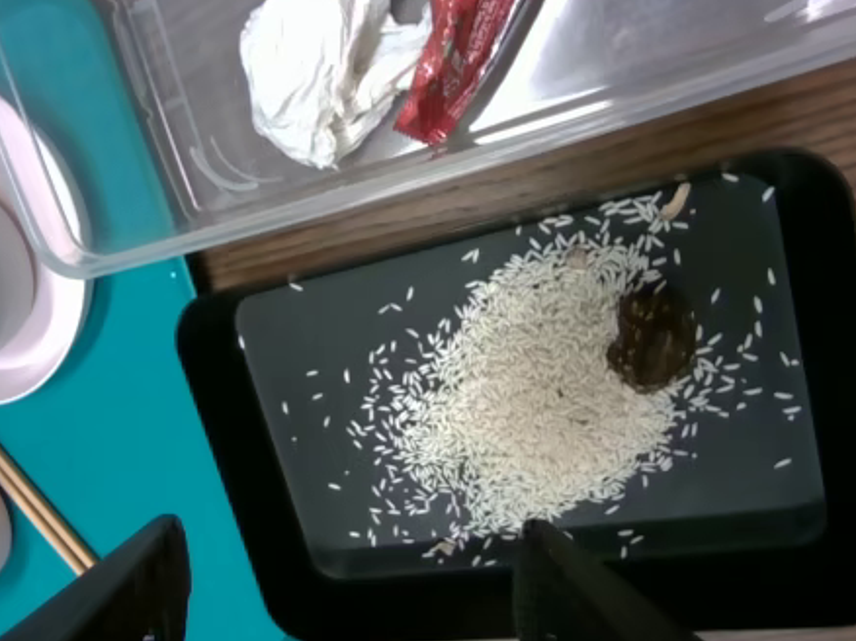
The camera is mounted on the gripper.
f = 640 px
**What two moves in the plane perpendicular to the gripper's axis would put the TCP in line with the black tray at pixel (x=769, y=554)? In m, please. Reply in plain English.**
The alignment correction needed for the black tray at pixel (x=769, y=554) in the gripper's frame is 0.188m to the right and 0.141m down.

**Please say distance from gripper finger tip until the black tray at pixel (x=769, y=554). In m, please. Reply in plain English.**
From the end effector fingertips to the black tray it is 0.274m.

